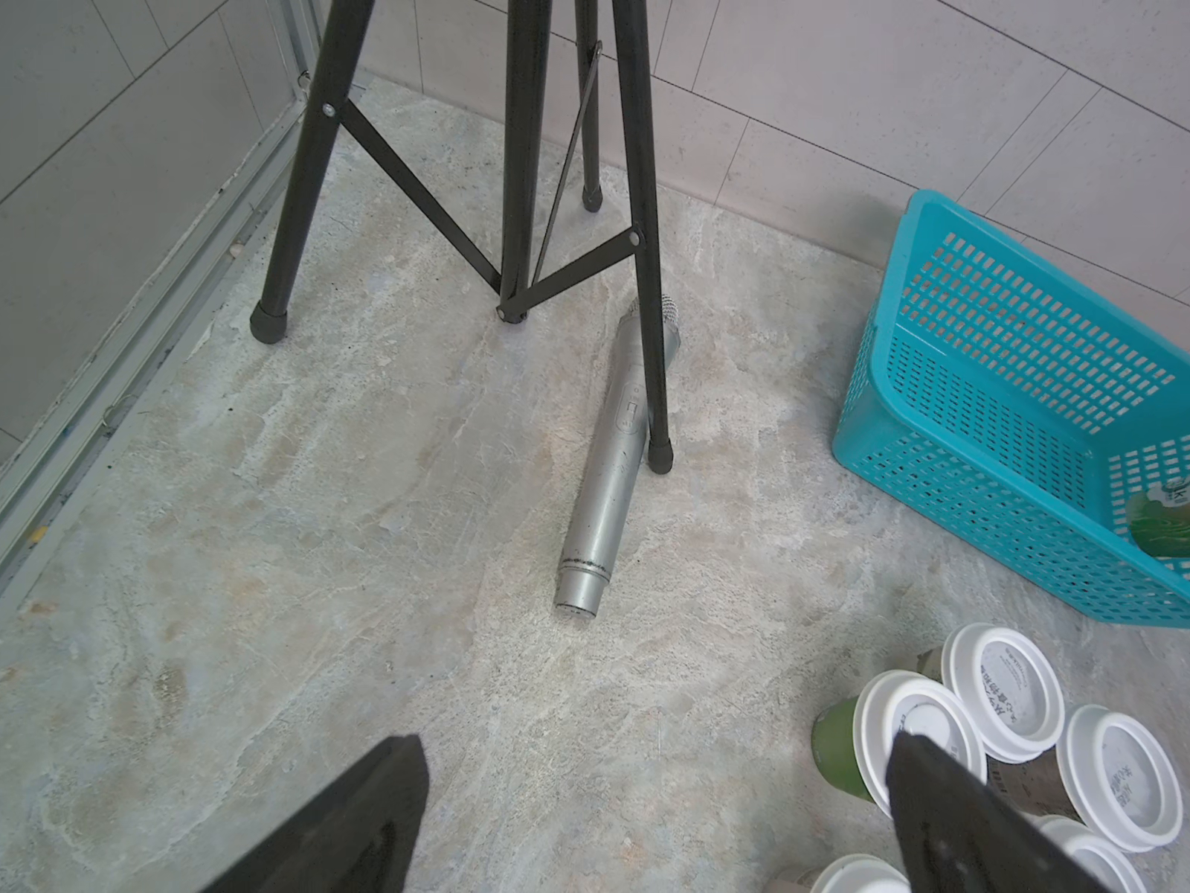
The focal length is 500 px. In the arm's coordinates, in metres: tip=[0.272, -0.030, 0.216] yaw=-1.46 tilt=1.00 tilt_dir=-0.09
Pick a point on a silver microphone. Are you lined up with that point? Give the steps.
Silver microphone: pixel (622, 429)
Where the gripper would land if lowered straight down: (546, 754)
Gap right in the picture ≈ 0.027 m
Gap up in the picture ≈ 0.175 m
Picture right, in the arm's axes = (cos(yaw), sin(yaw)) = (cos(-1.46), sin(-1.46)) = (0.111, -0.994)
Picture up, in the arm's axes = (-sin(yaw), cos(yaw)) = (0.994, 0.111)
Move = gap right × picture right + gap up × picture up = 0.027 × (0.111, -0.994) + 0.175 × (0.994, 0.111) = (0.177, -0.007) m
Goal = tip + move = (0.272, -0.030) + (0.177, -0.007) = (0.449, -0.037) m
Distance to move = √(0.177² + (-0.007)²) = 0.177 m
Lined up (within 0.02 m)? 0.177 ≥ 0.02, so no
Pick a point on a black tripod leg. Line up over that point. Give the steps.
Black tripod leg: pixel (309, 141)
Where the gripper would land if lowered straight down: (546, 754)
Gap right in the picture ≈ -0.147 m
Gap up in the picture ≈ 0.236 m
Picture right, in the arm's axes = (cos(yaw), sin(yaw)) = (cos(-1.46), sin(-1.46)) = (0.111, -0.994)
Picture up, in the arm's axes = (-sin(yaw), cos(yaw)) = (0.994, 0.111)
Move = gap right × picture right + gap up × picture up = -0.147 × (0.111, -0.994) + 0.236 × (0.994, 0.111) = (0.218, 0.172) m
Goal = tip + move = (0.272, -0.030) + (0.218, 0.172) = (0.490, 0.142) m
Distance to move = √(0.218² + 0.172²) = 0.278 m
Lined up to begin with (within 0.02 m)? 0.278 ≥ 0.02, so no
